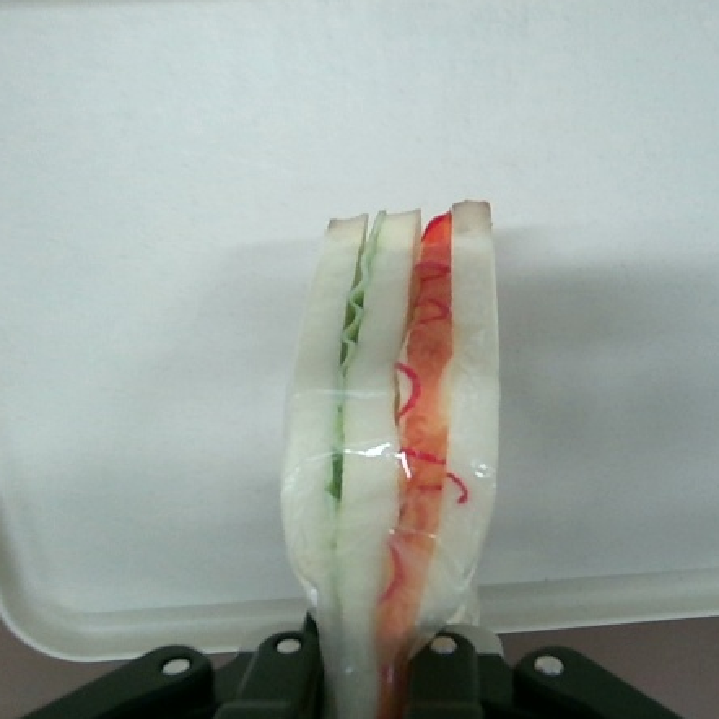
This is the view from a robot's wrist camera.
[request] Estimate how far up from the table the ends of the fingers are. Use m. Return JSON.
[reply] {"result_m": 0.106}
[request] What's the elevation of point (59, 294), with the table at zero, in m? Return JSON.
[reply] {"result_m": 0.000}
